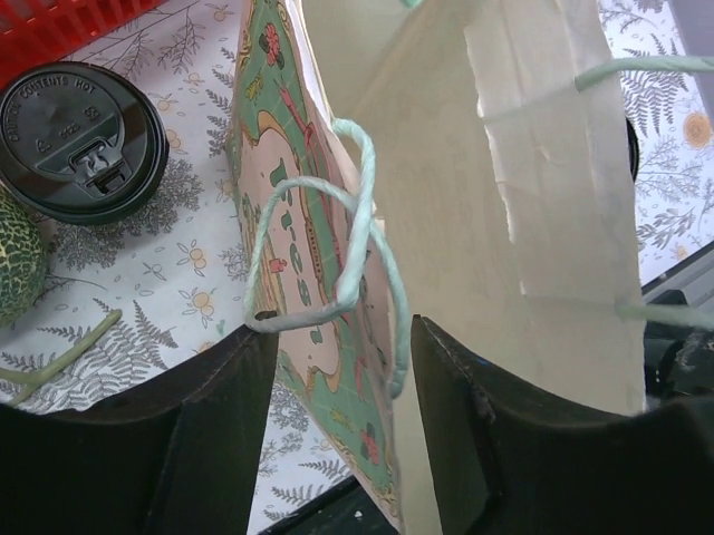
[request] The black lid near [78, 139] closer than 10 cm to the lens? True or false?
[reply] false
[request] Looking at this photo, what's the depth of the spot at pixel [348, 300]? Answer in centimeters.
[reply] 10.2 cm
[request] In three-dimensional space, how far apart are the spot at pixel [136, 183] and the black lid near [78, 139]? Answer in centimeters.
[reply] 3.7 cm
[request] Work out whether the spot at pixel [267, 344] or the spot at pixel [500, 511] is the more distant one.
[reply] the spot at pixel [267, 344]
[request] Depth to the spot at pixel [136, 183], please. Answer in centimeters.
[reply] 24.6 cm
